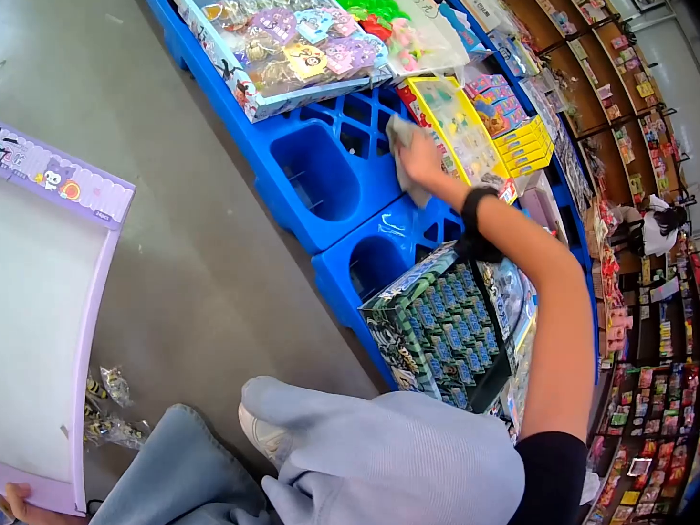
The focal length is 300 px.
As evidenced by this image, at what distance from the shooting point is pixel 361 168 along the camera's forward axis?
1.424ft

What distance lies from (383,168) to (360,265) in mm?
174

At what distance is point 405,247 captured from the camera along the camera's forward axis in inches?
17.90

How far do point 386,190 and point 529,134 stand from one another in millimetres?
449

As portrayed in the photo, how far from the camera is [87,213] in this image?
16.6 cm

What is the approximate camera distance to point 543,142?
602 millimetres

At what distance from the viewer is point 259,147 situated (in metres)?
0.348

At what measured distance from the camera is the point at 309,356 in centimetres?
48.6

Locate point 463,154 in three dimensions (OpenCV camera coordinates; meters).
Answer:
(0.245, -0.223, 0.559)

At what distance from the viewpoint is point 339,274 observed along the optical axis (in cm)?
38.9

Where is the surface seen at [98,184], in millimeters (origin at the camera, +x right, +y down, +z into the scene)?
(-210, -66, 174)

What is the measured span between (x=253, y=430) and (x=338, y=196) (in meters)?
0.395

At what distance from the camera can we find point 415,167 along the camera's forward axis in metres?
0.395

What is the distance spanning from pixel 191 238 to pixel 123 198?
0.749 ft

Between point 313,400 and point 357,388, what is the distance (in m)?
0.343

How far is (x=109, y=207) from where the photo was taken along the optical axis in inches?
7.19

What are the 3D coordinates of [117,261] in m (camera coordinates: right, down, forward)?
(-0.356, 0.002, 0.351)
